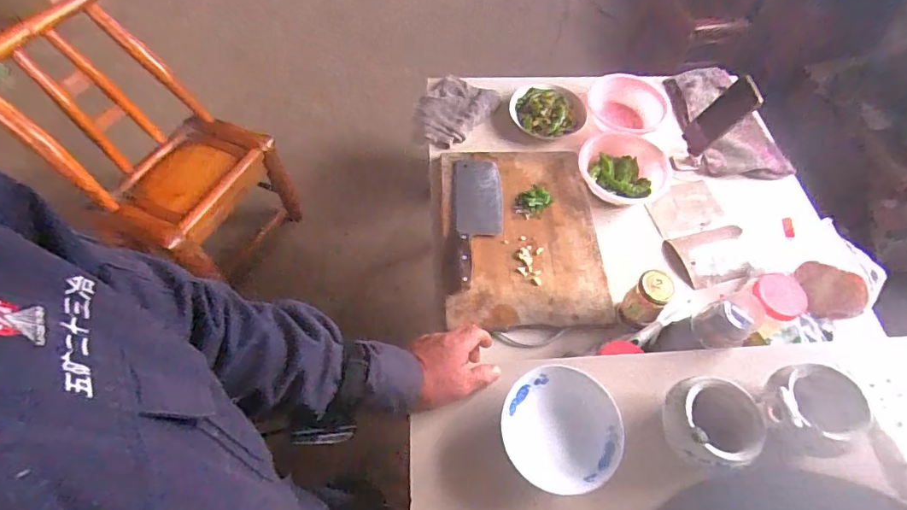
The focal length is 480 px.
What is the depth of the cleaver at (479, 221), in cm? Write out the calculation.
Edges: (466, 158), (466, 286)
Physical size ≈ 24.6 cm
Size in the image = 286 - 158 = 128 px
Distance = focal length × physical size / size in the image = 480 × 24.6 / 128 = 92.2 cm
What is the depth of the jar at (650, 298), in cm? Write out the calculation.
Edges: (665, 273), (626, 322)
Physical size ≈ 10.3 cm
Size in the image = √((665 - 626)² + (322 - 273)²) = 63 px
Distance = focal length × physical size / size in the image = 480 × 10.3 / 63 = 78.5 cm
